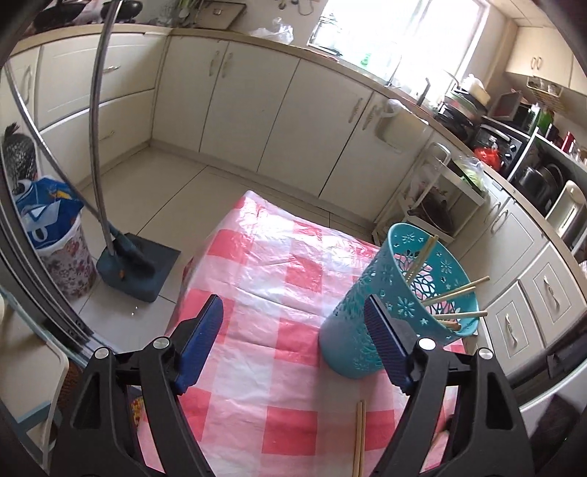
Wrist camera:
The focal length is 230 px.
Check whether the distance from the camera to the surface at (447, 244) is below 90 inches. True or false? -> True
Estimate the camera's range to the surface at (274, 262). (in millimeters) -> Around 318 millimeters
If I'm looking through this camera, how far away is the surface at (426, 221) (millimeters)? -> Around 961 millimeters
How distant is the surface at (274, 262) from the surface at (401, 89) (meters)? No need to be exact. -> Around 1.63 meters
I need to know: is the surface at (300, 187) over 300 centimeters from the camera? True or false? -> False
